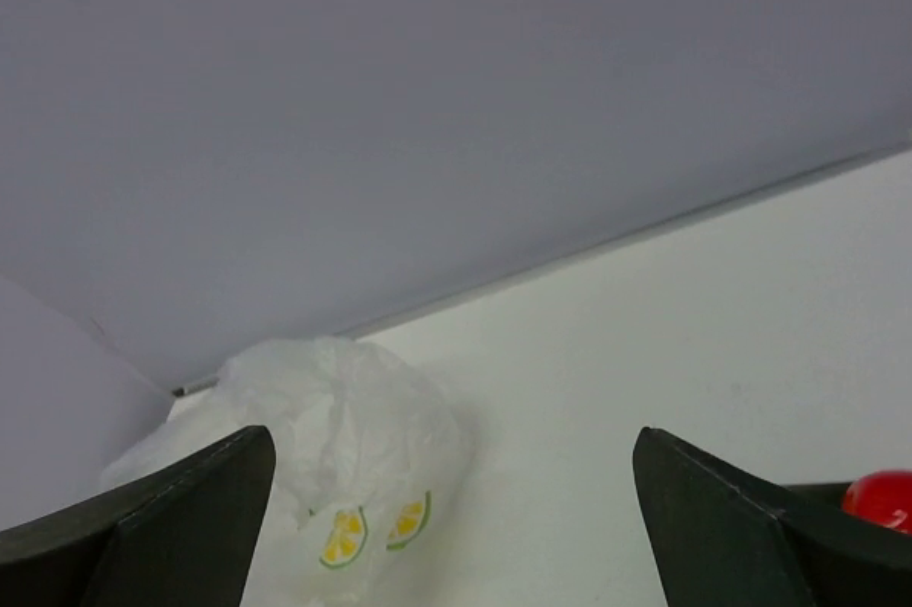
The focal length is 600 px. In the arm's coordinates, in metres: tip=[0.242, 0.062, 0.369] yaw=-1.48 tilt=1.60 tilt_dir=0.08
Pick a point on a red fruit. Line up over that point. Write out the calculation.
Red fruit: pixel (891, 502)
Going straight down, the gripper lands: below the picture
Offset right in the picture ≈ 0.122 m
Offset up in the picture ≈ 0.063 m
Picture right, in the arm's axes = (cos(yaw), sin(yaw)) = (cos(-1.48), sin(-1.48)) = (0.091, -0.996)
Picture up, in the arm's axes = (-sin(yaw), cos(yaw)) = (0.996, 0.091)
Move = offset right × picture right + offset up × picture up = 0.122 × (0.091, -0.996) + 0.063 × (0.996, 0.091) = (0.074, -0.116) m
New position = tip + move = (0.242, 0.062) + (0.074, -0.116) = (0.316, -0.054) m
Distance to move = √(0.074² + (-0.116)²) = 0.138 m
Lined up already (within 0.02 m)? 0.138 ≥ 0.02, so no
